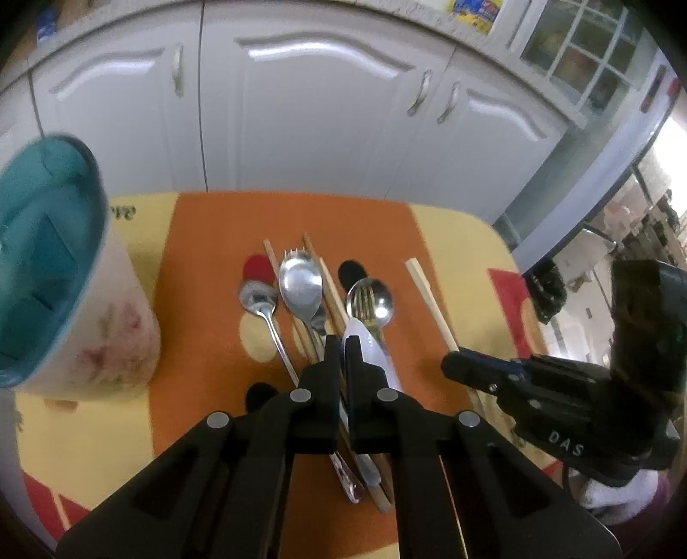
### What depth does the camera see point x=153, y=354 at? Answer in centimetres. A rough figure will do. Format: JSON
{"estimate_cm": 14}

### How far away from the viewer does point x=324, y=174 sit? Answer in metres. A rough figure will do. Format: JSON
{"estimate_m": 0.57}

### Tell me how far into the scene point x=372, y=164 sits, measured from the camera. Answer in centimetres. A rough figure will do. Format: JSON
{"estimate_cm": 56}

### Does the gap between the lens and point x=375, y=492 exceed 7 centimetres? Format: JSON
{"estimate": true}

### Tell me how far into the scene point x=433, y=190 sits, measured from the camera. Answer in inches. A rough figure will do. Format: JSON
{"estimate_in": 26}

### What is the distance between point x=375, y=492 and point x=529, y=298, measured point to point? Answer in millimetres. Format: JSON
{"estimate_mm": 293}

